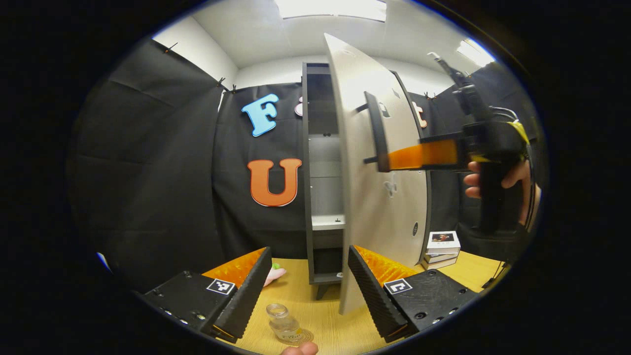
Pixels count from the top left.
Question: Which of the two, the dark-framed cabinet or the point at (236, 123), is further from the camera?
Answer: Of the dark-framed cabinet and the point at (236, 123), the one farther from the camera is the point at (236, 123).

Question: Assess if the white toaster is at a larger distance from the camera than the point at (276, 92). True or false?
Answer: There isn't a white toaster in this view.

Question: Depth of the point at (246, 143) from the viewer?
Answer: Relative to the camera, the point at (246, 143) sits at a depth of 853mm.

